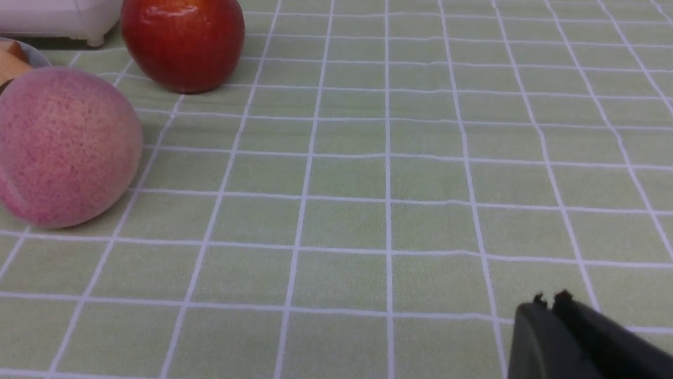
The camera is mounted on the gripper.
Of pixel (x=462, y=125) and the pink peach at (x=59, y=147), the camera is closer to the pink peach at (x=59, y=147).
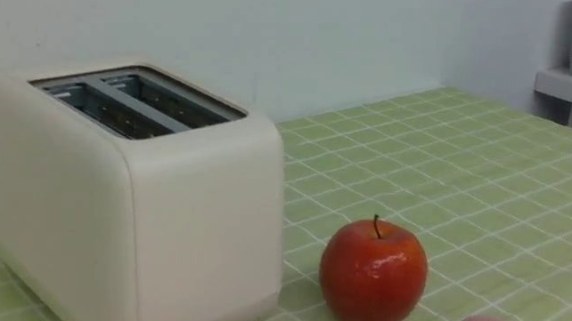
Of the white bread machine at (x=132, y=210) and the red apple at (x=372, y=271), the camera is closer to the white bread machine.
